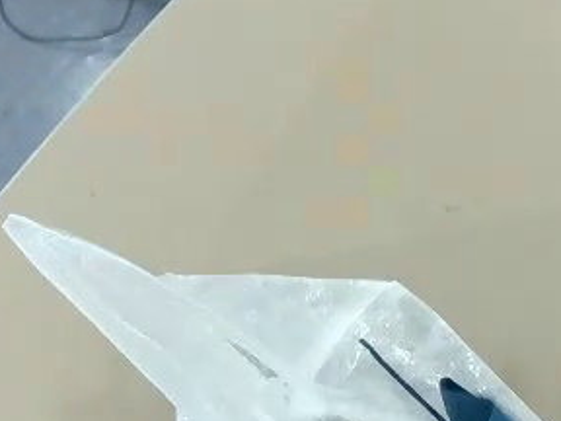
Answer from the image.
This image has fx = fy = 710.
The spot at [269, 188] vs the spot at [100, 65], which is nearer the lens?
the spot at [269, 188]
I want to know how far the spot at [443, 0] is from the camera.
39.9 centimeters
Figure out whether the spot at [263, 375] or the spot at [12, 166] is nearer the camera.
the spot at [263, 375]
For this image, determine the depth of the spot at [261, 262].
38.9 centimeters
